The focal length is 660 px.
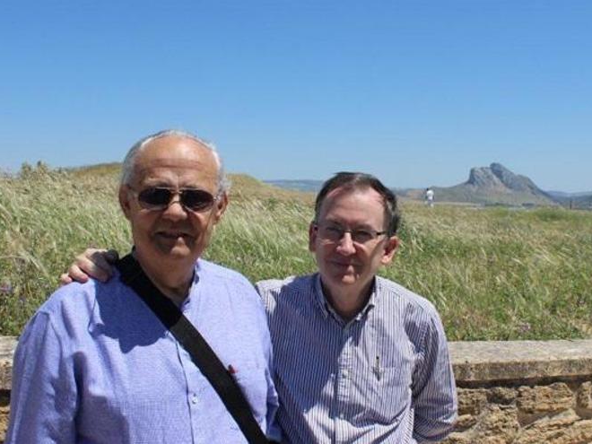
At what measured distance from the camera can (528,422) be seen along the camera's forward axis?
11.9 feet

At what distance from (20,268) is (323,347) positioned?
7.62 ft

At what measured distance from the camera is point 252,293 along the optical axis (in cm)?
225

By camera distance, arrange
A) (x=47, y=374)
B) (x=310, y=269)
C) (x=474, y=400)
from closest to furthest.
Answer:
(x=47, y=374), (x=474, y=400), (x=310, y=269)

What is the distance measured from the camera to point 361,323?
7.67 feet

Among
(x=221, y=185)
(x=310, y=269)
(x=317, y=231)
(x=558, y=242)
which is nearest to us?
(x=221, y=185)

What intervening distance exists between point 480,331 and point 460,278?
1.31 m

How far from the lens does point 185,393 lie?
72.0 inches

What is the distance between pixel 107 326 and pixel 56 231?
395cm

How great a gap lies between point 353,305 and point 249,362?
50 cm

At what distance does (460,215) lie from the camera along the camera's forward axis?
20.5 metres

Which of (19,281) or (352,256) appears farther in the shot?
(19,281)

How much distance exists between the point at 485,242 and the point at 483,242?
0.07m

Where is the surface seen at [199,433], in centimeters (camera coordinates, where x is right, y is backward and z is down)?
(-26, -184, 58)

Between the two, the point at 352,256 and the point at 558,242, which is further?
the point at 558,242

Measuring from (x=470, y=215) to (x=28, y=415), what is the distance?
21095 mm

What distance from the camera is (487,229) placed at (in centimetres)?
1176

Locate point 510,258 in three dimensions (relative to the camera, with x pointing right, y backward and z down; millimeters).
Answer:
(2422, -7360, 415)

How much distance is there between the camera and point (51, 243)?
4.86m

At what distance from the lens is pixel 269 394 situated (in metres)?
2.24

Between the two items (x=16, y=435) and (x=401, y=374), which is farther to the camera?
(x=401, y=374)

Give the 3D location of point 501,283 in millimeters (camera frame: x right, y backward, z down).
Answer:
(1870, -5932, 563)

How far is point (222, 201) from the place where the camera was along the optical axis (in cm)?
206
